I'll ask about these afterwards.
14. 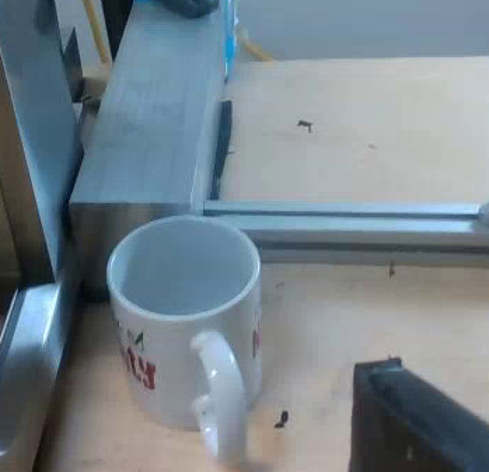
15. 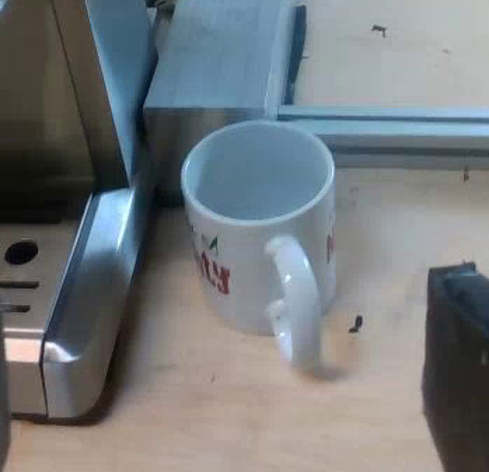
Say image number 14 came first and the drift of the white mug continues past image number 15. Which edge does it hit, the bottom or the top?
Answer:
The top.
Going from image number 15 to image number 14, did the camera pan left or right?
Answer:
Right.
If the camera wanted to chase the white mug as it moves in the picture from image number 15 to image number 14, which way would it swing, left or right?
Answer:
Left.
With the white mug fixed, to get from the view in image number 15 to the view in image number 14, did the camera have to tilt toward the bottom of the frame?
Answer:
No.
